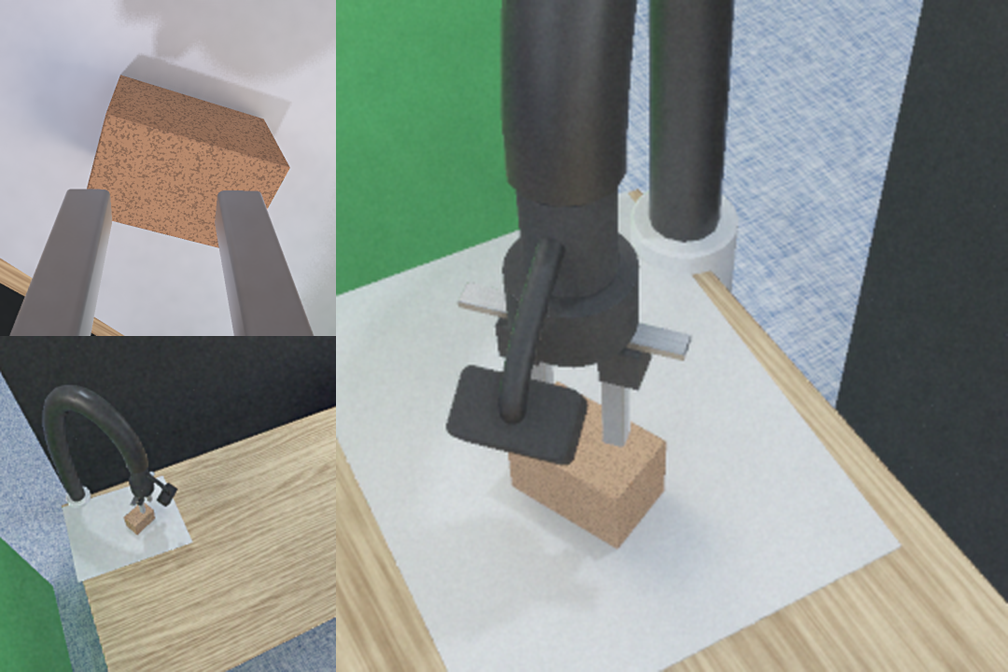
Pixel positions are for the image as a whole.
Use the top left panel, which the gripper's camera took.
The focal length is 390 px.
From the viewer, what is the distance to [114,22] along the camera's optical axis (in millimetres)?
213

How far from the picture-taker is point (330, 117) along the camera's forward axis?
0.241 m

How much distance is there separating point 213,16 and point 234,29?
0.046 feet

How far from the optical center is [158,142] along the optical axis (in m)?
0.181

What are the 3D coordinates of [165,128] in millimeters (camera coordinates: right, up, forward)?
(-1, 18, 182)

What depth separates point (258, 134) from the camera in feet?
0.699

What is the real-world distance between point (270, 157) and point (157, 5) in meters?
0.100

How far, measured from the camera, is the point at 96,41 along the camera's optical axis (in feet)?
0.715

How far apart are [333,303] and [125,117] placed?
0.825 ft

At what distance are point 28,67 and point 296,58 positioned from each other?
154mm

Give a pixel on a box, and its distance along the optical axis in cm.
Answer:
[179, 159], 18.5 cm

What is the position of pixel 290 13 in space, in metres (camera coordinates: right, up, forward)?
(0.066, 0.083, 0.211)

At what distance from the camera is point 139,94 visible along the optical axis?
0.209 meters

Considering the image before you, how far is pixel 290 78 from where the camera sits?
22.9 cm

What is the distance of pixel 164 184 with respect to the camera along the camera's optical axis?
192 millimetres
